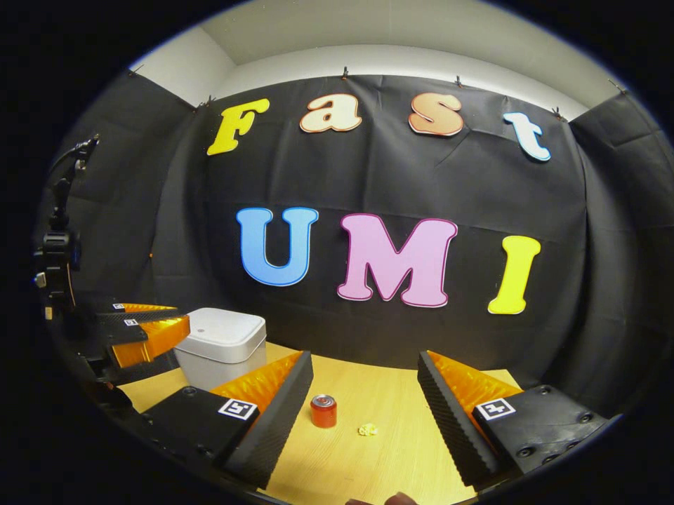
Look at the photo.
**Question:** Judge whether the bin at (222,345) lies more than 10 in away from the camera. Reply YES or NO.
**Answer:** YES

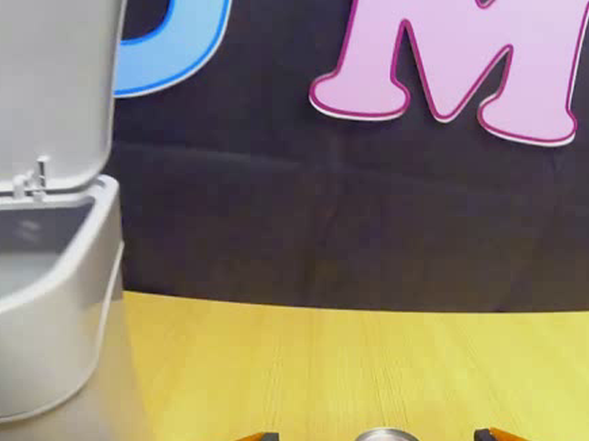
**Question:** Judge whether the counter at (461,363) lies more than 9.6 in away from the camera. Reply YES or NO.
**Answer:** YES

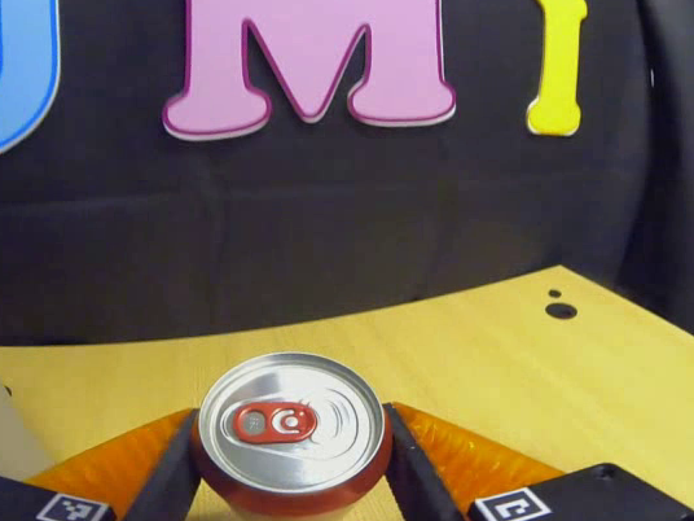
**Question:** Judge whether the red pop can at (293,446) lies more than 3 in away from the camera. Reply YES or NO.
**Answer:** YES

